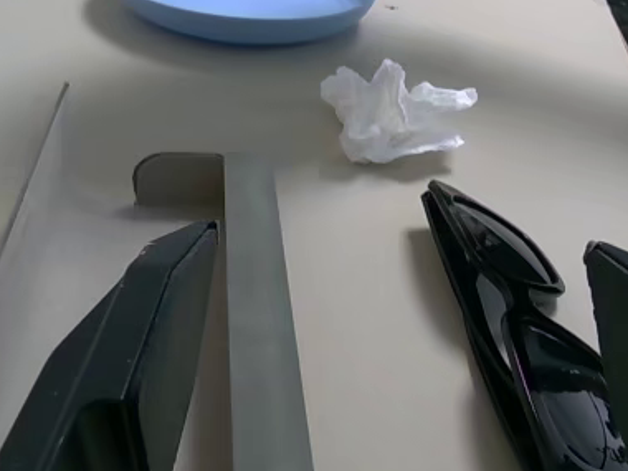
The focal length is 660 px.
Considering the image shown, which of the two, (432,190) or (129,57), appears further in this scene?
(129,57)

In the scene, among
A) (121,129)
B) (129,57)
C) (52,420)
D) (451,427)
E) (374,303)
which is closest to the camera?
(52,420)

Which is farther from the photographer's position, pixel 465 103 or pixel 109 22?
pixel 109 22

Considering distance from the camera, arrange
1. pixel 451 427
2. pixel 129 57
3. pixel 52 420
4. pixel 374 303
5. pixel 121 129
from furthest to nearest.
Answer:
pixel 129 57 → pixel 121 129 → pixel 374 303 → pixel 451 427 → pixel 52 420

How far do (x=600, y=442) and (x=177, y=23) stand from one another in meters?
0.327

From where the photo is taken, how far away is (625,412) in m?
0.103

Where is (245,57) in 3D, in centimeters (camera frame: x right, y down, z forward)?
(-4.3, -11.2, 40.9)

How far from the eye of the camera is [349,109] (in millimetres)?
348

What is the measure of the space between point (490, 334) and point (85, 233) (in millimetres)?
162

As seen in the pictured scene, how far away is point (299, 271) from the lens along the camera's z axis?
10.35 inches

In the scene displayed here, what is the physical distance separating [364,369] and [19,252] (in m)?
0.117

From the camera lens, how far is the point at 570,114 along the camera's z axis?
0.396 metres

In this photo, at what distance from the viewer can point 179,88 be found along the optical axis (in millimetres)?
369

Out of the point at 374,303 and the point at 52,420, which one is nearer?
the point at 52,420

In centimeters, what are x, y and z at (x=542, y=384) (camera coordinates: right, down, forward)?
(7.2, 4.7, 20.1)

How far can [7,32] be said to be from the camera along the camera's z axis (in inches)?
15.72

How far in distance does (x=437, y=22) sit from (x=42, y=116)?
0.995ft

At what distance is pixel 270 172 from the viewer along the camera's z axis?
273mm

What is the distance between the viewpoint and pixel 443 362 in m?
0.234

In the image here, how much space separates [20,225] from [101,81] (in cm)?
19.6

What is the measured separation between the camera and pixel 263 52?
41.8 centimetres

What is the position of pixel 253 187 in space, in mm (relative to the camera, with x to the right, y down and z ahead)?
(-24, -19, 259)

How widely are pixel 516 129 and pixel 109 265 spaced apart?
0.797 feet
